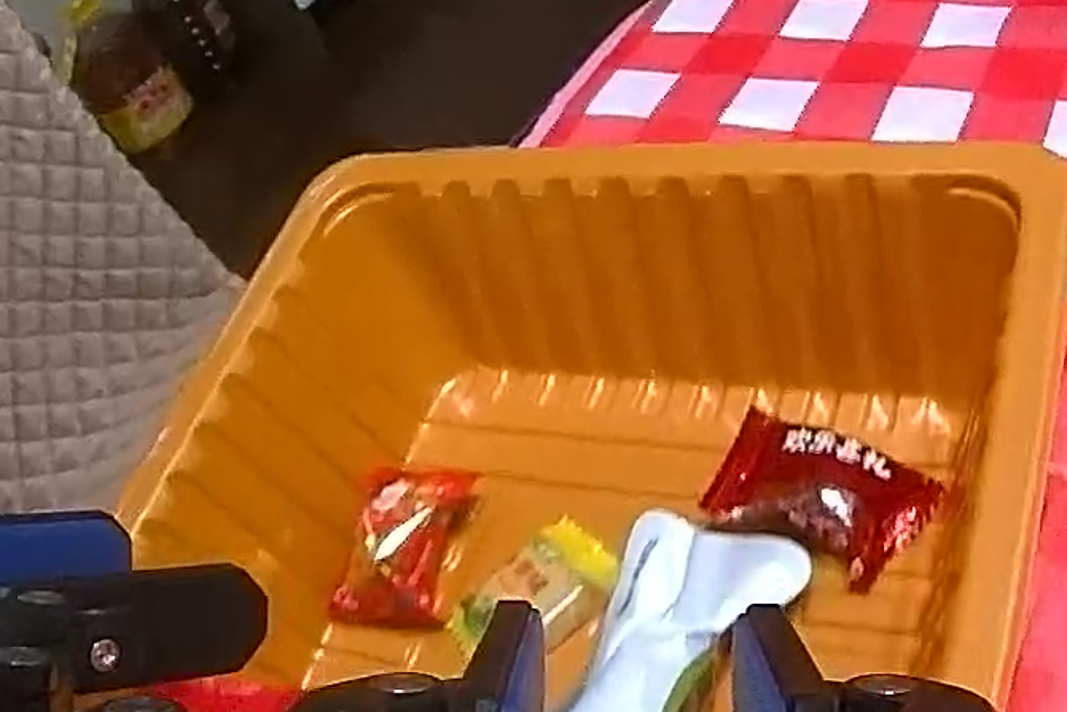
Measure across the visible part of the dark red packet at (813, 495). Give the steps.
Actual span ≈ 5.2 cm
Endpoints: (723, 456), (914, 539)
Span in the image = √((914 - 723)² + (539 - 456)²) = 208 px
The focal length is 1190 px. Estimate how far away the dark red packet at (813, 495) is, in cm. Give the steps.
Depth = focal length · actual span / span in the image = 1190 · 5.2 / 208 = 29.8 cm
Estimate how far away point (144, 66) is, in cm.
203.9
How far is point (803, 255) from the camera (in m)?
0.299
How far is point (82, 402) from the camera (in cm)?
94.0
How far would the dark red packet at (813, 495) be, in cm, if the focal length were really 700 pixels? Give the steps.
Depth = focal length · actual span / span in the image = 700 · 5.2 / 208 = 17.5 cm
